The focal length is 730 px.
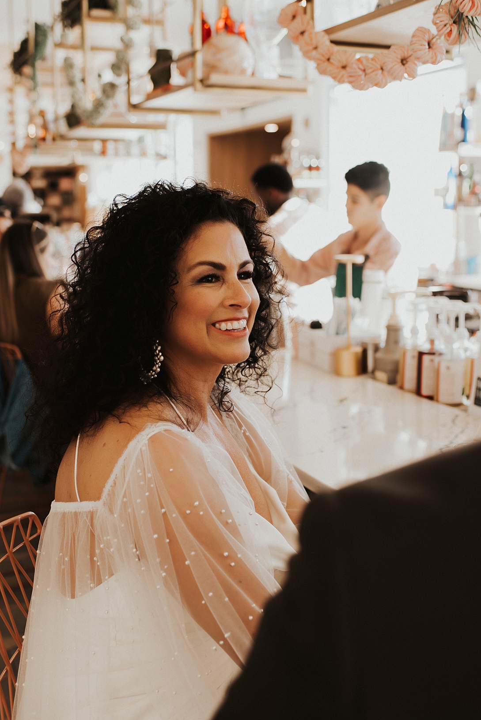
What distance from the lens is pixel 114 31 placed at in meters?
4.33

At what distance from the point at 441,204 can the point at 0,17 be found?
5.07 m

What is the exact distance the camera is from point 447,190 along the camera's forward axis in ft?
18.8

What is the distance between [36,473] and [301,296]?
436 centimetres

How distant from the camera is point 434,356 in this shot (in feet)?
7.99

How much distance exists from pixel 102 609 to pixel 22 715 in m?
0.23

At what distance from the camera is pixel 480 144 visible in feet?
17.8

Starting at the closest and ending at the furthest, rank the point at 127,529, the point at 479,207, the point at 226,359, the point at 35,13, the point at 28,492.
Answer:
the point at 127,529 < the point at 226,359 < the point at 28,492 < the point at 479,207 < the point at 35,13

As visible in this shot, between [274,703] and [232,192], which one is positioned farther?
[232,192]

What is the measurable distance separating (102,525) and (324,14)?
1603 millimetres

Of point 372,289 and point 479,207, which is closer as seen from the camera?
point 372,289

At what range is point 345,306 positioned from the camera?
289cm

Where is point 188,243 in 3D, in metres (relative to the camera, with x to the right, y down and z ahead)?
(-0.10, -0.23, 1.47)

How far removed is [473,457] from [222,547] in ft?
2.74

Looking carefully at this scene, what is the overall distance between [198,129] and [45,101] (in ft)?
7.14

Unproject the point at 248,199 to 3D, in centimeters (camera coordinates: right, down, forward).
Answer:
(2, -37, 169)

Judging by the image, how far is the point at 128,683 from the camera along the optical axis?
4.08ft

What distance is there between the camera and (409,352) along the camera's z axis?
255 centimetres

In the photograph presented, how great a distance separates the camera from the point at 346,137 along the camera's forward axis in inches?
300

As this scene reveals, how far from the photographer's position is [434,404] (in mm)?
2405

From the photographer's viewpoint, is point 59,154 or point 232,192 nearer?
point 232,192

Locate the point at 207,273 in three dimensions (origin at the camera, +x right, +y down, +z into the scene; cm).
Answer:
(-7, -18, 148)

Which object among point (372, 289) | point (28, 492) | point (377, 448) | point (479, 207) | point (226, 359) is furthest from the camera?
point (479, 207)
